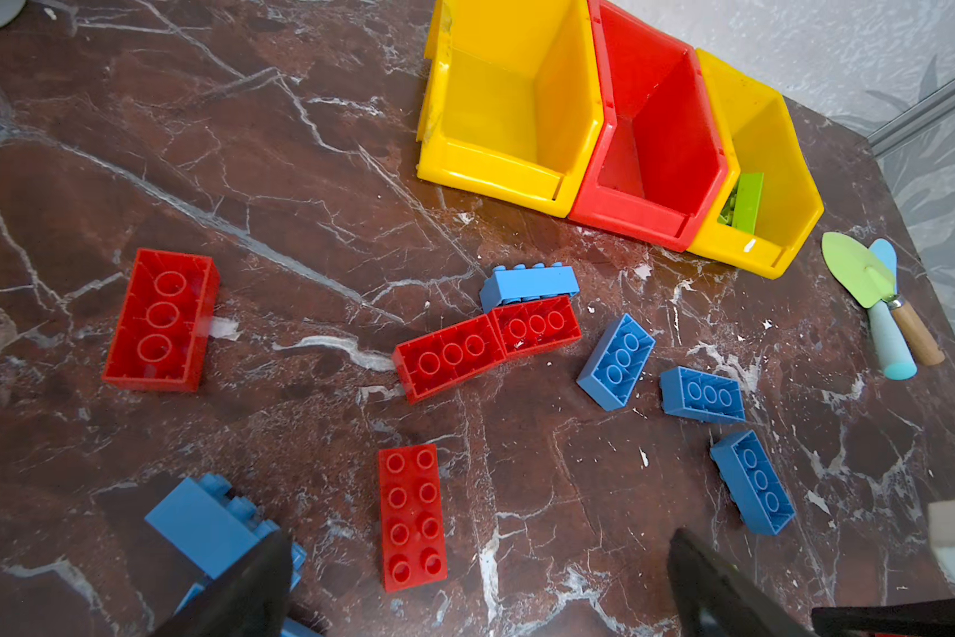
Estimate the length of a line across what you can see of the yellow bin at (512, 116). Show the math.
Real size ~ 12.5 cm
Edges: (425, 94), (602, 111)
Size in the image = sqrt((602 - 425)**2 + (111 - 94)**2) = 178 px
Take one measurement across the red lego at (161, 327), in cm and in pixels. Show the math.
Real size ~ 6.6 cm
Edges: (149, 390), (176, 253)
Size in the image = sqrt((176 - 149)**2 + (390 - 253)**2) = 140 px
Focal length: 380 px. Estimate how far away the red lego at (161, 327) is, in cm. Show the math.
Depth = focal length * real size / size in the image = 380 * 6.6 / 140 = 17.9 cm
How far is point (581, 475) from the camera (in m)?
0.263
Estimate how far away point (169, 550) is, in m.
0.176
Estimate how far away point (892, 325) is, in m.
0.435
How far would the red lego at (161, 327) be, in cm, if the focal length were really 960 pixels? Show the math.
Depth = focal length * real size / size in the image = 960 * 6.6 / 140 = 45.3 cm
